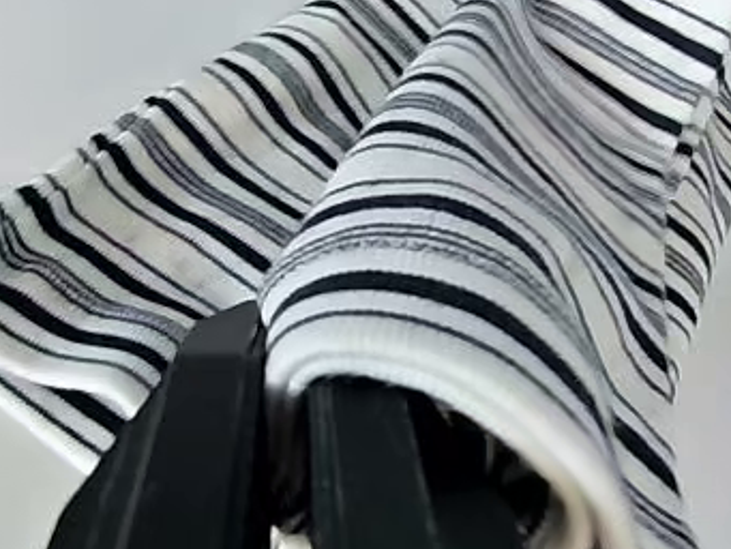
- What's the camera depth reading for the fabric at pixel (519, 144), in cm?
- The camera is 14cm from the fabric at pixel (519, 144).
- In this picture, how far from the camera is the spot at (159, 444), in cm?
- Looks like 6cm.
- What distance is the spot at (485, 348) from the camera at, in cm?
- It's 7cm away.
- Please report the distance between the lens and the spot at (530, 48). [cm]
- Around 17cm.
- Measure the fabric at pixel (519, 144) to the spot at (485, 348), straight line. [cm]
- The distance is about 8cm.
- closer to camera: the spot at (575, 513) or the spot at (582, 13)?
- That would be the spot at (575, 513).
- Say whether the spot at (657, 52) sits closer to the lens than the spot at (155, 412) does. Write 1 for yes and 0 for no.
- 0
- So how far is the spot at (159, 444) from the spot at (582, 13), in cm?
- Best guess: 17cm.
